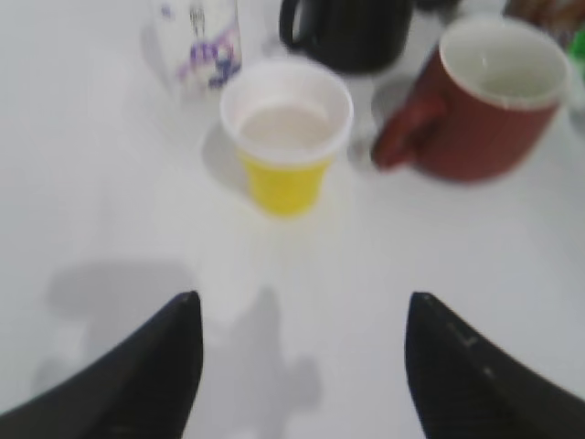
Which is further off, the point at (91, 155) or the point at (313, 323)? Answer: The point at (91, 155)
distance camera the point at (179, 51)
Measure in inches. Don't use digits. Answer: Twelve inches
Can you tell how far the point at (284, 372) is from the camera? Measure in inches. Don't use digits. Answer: Ten inches
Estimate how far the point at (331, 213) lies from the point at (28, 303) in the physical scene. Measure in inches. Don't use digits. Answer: Seven inches
